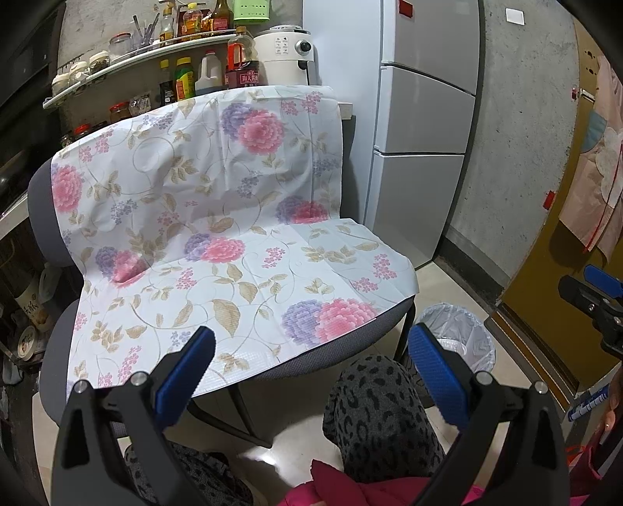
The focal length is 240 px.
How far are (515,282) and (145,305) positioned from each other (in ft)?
4.18

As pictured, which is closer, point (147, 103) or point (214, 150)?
point (214, 150)

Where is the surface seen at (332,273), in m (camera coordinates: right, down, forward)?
(0.043, 0.020, 0.462)

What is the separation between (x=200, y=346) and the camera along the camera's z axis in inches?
3.53

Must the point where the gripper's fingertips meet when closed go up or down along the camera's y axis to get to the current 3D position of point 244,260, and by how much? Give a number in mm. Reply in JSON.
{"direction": "up", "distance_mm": 39}

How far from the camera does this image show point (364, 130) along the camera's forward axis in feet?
2.09

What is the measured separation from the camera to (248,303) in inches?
15.75

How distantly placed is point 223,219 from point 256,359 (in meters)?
0.36

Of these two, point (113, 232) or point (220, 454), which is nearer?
point (113, 232)

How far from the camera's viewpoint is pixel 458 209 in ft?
3.29

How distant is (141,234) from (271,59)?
2.223ft

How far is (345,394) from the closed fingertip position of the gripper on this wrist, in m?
0.25

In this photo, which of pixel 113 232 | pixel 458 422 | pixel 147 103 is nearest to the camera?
pixel 458 422

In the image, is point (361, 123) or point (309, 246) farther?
point (361, 123)

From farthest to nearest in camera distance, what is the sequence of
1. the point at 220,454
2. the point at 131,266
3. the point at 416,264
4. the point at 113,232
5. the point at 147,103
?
the point at 416,264, the point at 147,103, the point at 220,454, the point at 131,266, the point at 113,232

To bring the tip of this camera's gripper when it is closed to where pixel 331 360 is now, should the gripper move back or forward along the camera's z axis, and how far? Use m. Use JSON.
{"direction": "forward", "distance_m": 0.216}

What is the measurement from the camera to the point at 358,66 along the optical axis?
0.52m

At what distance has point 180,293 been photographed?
41.1 centimetres

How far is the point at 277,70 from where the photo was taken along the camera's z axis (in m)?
0.60

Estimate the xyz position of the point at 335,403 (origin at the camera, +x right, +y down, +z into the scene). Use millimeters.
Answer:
(40, 226, 338)

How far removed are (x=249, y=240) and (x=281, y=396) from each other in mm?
512

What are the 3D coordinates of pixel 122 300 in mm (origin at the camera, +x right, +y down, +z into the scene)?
(-412, 82, 403)

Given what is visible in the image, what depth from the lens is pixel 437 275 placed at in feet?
3.62

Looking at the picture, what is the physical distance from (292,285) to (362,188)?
46.9cm

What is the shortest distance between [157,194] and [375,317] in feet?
1.64

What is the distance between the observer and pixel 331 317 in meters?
0.38

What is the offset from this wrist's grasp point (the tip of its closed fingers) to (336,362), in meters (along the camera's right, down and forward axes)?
(0.041, 0.123, 0.224)
